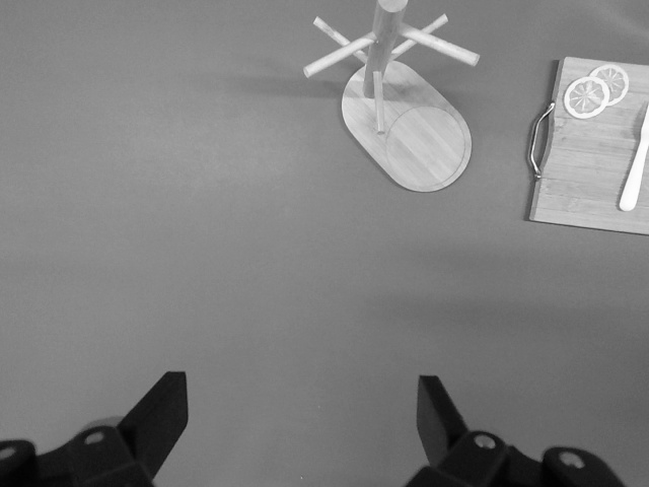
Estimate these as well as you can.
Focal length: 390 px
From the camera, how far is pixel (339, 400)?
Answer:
Approximately 661 mm
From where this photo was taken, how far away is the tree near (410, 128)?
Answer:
Approximately 591 mm
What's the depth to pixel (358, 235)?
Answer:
Approximately 623 mm
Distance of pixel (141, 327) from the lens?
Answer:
Approximately 657 mm
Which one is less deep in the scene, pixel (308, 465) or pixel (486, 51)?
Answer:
Pixel (486, 51)
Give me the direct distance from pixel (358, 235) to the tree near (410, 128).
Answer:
Approximately 181 mm
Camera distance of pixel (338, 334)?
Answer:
Approximately 646 mm
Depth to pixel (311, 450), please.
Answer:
Approximately 675 mm
